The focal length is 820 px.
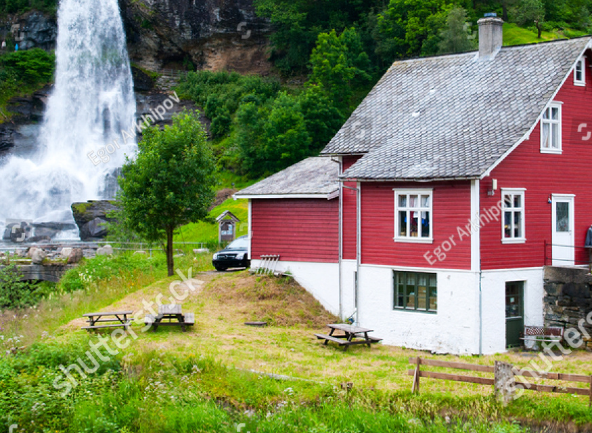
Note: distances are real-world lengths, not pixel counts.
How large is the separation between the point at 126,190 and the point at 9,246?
45.4 feet

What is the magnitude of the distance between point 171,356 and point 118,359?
1.29 m

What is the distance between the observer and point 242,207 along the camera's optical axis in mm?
50329

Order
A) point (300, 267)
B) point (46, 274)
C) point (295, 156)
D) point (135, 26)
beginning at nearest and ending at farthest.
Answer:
point (300, 267) < point (46, 274) < point (295, 156) < point (135, 26)

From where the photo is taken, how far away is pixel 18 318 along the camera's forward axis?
2861cm

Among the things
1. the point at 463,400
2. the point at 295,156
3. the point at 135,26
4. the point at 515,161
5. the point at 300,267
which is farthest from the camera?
the point at 135,26

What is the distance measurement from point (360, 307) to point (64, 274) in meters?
15.9

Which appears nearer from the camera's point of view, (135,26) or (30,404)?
(30,404)

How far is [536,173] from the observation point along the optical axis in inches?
970

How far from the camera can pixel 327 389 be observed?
1722 cm

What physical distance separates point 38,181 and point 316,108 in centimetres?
1926

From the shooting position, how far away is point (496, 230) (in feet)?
76.3

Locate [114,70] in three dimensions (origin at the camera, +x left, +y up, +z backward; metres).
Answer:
(14.08, 11.36, -64.00)

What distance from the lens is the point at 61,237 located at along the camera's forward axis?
50024 millimetres

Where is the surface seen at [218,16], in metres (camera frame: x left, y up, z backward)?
(6.72, 17.25, -70.34)

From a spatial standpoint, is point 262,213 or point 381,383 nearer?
point 381,383

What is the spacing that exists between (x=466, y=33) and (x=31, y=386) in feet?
154

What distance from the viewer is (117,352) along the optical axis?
2018cm

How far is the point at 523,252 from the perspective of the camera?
24.1 meters

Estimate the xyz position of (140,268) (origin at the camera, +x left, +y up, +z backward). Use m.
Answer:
(6.34, -2.10, -34.25)

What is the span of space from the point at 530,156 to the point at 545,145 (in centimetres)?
95

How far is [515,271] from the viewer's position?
935 inches

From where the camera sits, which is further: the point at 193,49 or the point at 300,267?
the point at 193,49
